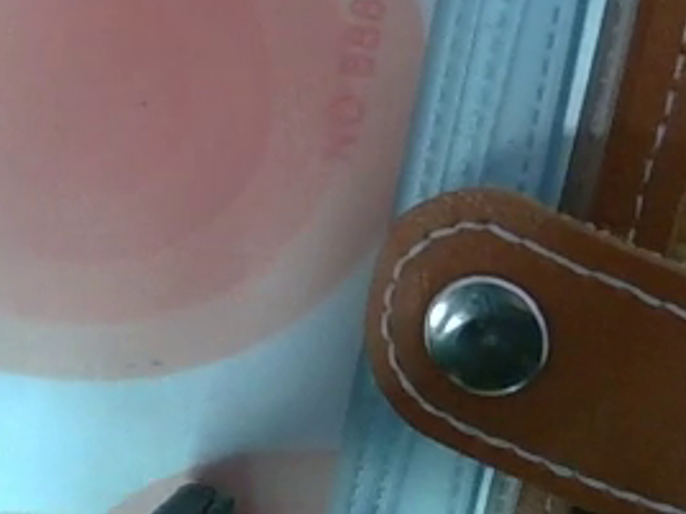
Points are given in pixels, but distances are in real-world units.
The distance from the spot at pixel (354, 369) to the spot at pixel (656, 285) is 3.0 cm.
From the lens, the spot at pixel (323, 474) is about 9.6 cm away.
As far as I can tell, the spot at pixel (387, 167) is 8.5 cm from the camera.
